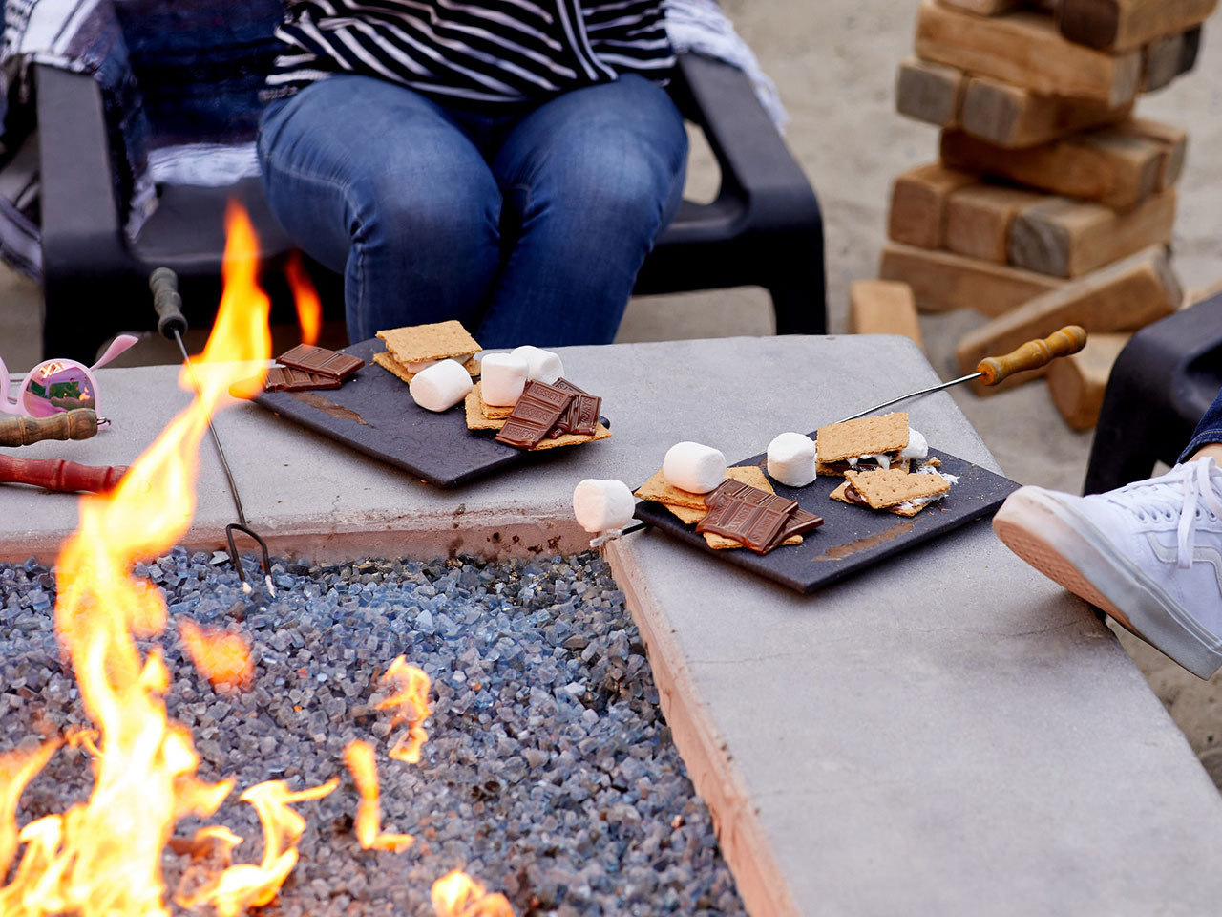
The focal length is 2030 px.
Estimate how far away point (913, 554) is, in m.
1.289
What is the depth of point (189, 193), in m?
1.942
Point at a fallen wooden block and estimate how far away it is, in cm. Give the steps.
Location: (1083, 307)
Opposite edges: (958, 357), (1172, 275)
Apparent size = sqrt((1172 - 958)^2 + (357 - 275)^2) = 229 px
True size ≈ 25.1 cm
Distance = focal length * true size / apparent size = 2030 * 25.1 / 229 = 222.5 cm
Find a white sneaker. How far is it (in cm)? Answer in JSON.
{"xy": [1148, 555], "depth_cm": 120.1}
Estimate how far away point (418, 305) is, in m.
1.665
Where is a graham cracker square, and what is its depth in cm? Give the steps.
Location: (862, 437)
Opposite edges: (816, 447), (906, 427)
Apparent size = sqrt((906 - 816)^2 + (447 - 427)^2) = 92 px
True size ≈ 6.1 cm
Distance = focal length * true size / apparent size = 2030 * 6.1 / 92 = 134.6 cm
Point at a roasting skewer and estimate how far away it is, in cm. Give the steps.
Location: (178, 333)
Opposite edges: (158, 268), (271, 593)
Apparent size = sqrt((271 - 158)^2 + (593 - 268)^2) = 344 px
True size ≈ 25.4 cm
Distance = focal length * true size / apparent size = 2030 * 25.4 / 344 = 149.9 cm
